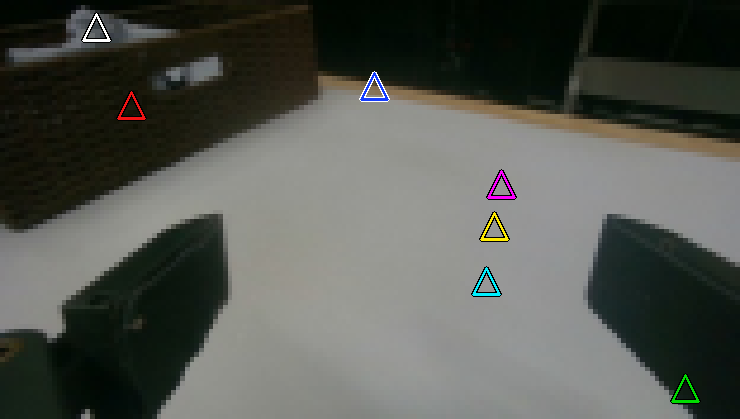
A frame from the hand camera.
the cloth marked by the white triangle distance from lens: 41.0cm.
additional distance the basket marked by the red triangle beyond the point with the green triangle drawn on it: 28.3cm.
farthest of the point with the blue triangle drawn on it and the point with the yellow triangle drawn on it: The point with the blue triangle drawn on it.
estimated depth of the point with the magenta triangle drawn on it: 33.5cm.
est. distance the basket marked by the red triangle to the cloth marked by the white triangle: 14.0cm.
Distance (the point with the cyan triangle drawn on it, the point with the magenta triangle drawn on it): 12.2cm.
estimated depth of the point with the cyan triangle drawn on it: 24.3cm.
